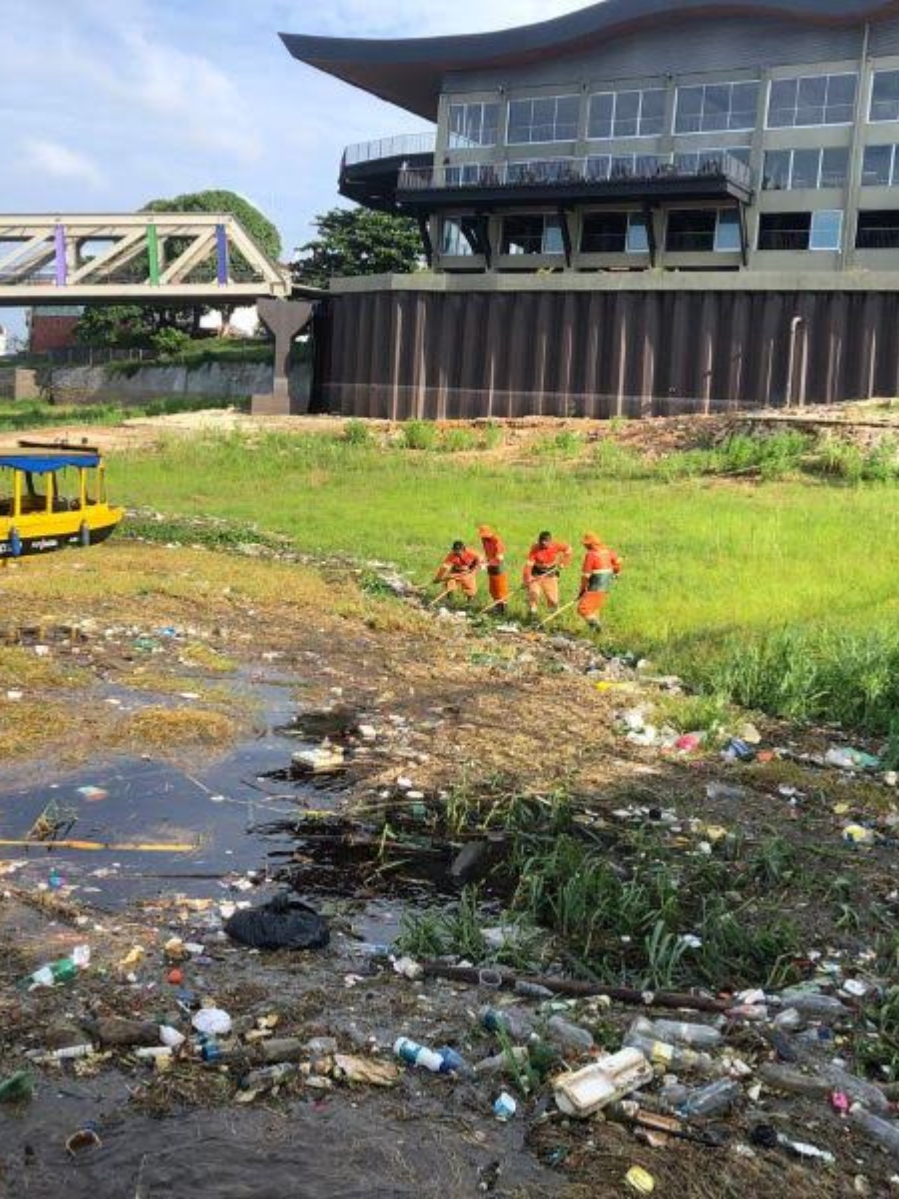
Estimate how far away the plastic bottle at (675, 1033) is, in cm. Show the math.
Endpoints: (631, 1024), (722, 1039)
Actual span ≈ 39.3 cm
Span in pixels = √((722 − 631)² + (1039 − 1024)²) = 92 px
Focal length ≈ 1300 px
Depth = focal length × actual span ÷ span in pixels = 1300 × 39.3 ÷ 92 = 555.3 cm
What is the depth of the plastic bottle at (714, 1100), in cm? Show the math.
Endpoints: (680, 1113), (741, 1088)
Actual span ≈ 25.3 cm
Span in pixels = √((741 − 680)² + (1113 − 1088)²) = 66 px
Depth = focal length × actual span ÷ span in pixels = 1300 × 25.3 ÷ 66 = 498.3 cm
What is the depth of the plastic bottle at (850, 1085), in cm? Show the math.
Endpoints: (820, 1073), (890, 1108)
Actual span ≈ 31.4 cm
Span in pixels = √((890 − 820)² + (1108 − 1073)²) = 78 px
Depth = focal length × actual span ÷ span in pixels = 1300 × 31.4 ÷ 78 = 523.3 cm
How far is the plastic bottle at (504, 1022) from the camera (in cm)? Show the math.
Endpoints: (480, 1021), (534, 1029)
Actual span ≈ 23.2 cm
Span in pixels = √((534 − 480)² + (1029 − 1021)²) = 55 px
Depth = focal length × actual span ÷ span in pixels = 1300 × 23.2 ÷ 55 = 548.4 cm
